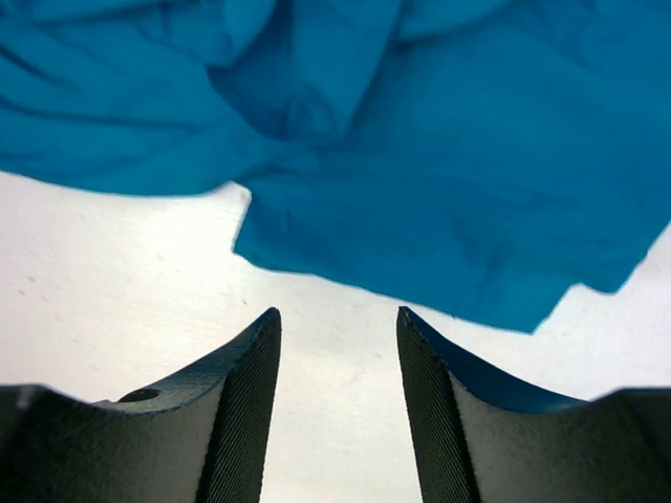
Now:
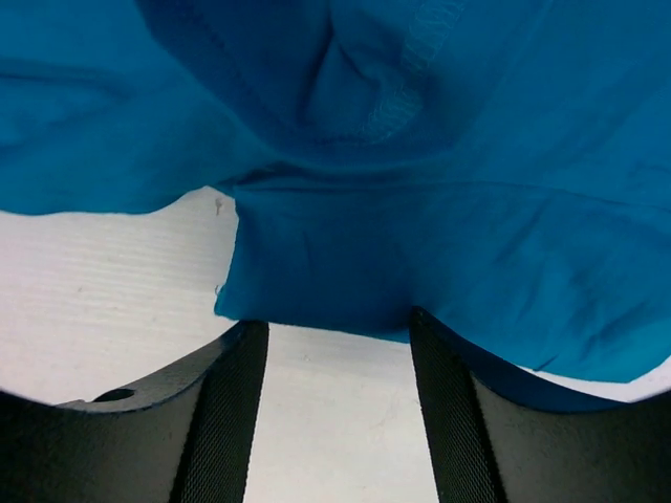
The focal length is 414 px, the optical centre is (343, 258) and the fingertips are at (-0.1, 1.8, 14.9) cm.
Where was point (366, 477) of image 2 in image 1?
[348, 440]
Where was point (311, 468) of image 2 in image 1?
[304, 428]
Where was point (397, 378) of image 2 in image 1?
[362, 332]
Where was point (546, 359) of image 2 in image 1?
[456, 305]
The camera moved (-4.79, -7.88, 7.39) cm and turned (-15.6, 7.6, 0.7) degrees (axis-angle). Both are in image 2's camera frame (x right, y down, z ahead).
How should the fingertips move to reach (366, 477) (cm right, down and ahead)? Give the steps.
Same point in image 1: (348, 440)
Lens distortion: small
With the camera's turn undone = (348, 440) rotated by (15.6, -7.6, -0.7) degrees = (296, 318)
Disparity in y = 318 - 477 = -159 px
Pixels from centre = 318 - 258 = 60 px
Depth = (focal length × move down - pixels from centre × move ahead) / disparity = (414 × (-7.88) - 60 × 7.39) / (-159) = (-3262.32 - 443.4) / (-159) = -3705.72 / (-159) = 23.3 cm
Right of the camera ≈ 1.3 cm
Down from the camera ≈ 12.5 cm
From the fingertips = (right, down, depth) - fingertips = (1.3, 12.5, 23.3) - (-0.1, 1.8, 14.9) = (1.4, 10.7, 8.4) cm
Would closing now pinch that exact spot? no
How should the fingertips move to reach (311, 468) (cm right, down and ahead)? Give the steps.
Same point in image 1: (304, 428)
Lens distortion: small
With the camera's turn undone = (304, 428) rotated by (15.6, -7.6, -0.7) degrees = (253, 310)
Disparity in y = 310 - 468 = -158 px
Pixels from centre = 310 - 258 = 52 px
Depth = (focal length × move down - pixels from centre × move ahead) / disparity = (414 × (-7.88) - 52 × 7.39) / (-158) = (-3262.32 - 384.28) / (-158) = -3646.6 / (-158) = 23.1 cm
Right of the camera = (x - centre x) × depth / focal length = (311 - 343) × 23.1 / 414 = -1.8 cm
Down from the camera = (y - centre y) × depth / focal length = (468 - 258) × 23.1 / 414 = 11.7 cm
From the fingertips = (right, down, depth) - fingertips = (-1.8, 11.7, 23.1) - (-0.1, 1.8, 14.9) = (-1.7, 9.9, 8.2) cm
Would closing now pinch that exact spot? no
